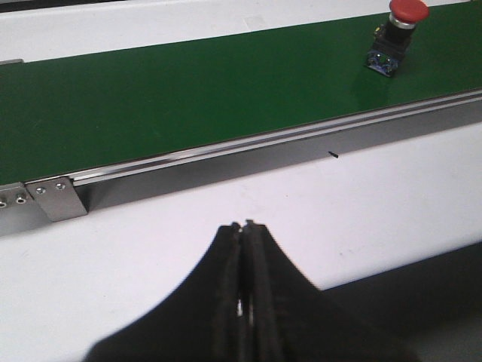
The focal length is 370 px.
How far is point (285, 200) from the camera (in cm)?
39.5
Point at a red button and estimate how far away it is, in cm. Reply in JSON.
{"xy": [410, 11], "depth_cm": 36.4}
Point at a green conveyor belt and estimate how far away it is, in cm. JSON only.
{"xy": [89, 111], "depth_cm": 35.5}
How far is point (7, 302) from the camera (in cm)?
31.8
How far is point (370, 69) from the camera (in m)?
0.418
